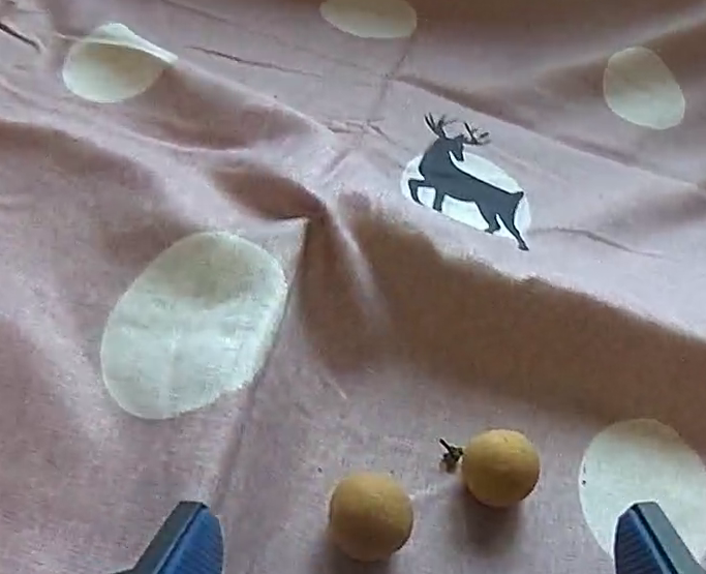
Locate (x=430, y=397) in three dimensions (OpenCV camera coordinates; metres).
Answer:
(0.027, 0.039, 0.221)

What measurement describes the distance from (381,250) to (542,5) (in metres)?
0.29

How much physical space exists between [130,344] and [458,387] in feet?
0.38

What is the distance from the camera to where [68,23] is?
0.32m

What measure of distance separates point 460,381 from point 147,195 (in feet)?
0.45

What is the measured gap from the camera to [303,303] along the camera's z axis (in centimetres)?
21.7

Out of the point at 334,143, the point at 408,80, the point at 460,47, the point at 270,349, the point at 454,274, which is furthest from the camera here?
the point at 460,47

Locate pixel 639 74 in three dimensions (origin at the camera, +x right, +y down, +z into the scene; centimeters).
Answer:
(19.2, -15.1, 39.0)

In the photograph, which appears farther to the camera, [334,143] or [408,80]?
[408,80]

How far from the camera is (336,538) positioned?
0.566ft

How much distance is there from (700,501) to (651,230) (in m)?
0.16

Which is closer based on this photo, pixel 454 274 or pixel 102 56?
pixel 454 274

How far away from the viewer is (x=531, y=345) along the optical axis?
0.23 meters

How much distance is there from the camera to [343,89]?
340 mm

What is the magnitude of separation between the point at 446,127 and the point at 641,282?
0.13m

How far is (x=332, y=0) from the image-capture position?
0.41 m

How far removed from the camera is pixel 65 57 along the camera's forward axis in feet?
1.00

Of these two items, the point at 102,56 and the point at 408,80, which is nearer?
the point at 102,56

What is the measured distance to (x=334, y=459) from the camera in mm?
200

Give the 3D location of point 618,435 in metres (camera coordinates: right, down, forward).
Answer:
(0.104, 0.058, 0.230)

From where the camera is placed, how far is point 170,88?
0.955 ft

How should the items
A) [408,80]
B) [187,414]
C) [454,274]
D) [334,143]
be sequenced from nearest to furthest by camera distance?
[187,414] < [454,274] < [334,143] < [408,80]

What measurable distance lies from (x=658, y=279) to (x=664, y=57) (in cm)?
20.9
